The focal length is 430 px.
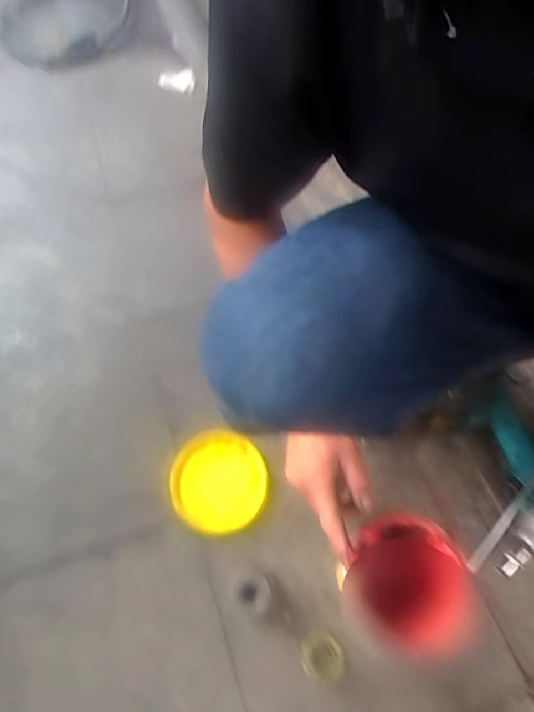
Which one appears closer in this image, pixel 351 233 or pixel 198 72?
pixel 351 233

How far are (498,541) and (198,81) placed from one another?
1.130 m

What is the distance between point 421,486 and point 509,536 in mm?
109

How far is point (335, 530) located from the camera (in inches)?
15.90

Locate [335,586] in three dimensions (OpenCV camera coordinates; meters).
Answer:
(0.081, 0.272, 0.512)

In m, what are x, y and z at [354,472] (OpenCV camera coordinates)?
(0.087, 0.116, 0.433)

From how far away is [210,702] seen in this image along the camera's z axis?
47.3 cm

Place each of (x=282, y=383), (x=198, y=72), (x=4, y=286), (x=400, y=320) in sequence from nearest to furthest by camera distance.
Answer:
(x=282, y=383), (x=400, y=320), (x=4, y=286), (x=198, y=72)

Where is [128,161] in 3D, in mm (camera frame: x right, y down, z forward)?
(-338, -474, 1061)

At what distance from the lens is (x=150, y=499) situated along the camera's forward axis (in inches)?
21.77

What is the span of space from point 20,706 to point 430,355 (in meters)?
0.539

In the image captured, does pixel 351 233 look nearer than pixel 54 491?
Yes

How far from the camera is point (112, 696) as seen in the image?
46.9cm

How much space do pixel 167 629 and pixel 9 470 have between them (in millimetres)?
275

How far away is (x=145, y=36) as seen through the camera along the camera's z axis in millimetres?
1148

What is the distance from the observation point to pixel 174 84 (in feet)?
3.480

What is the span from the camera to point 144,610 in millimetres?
507

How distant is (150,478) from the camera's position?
566 millimetres

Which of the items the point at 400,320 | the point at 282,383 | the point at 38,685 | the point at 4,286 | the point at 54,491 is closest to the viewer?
the point at 282,383

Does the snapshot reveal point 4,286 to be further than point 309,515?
Yes

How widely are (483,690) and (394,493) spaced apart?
218 millimetres

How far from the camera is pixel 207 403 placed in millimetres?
634

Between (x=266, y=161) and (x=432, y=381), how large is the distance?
22.2 centimetres
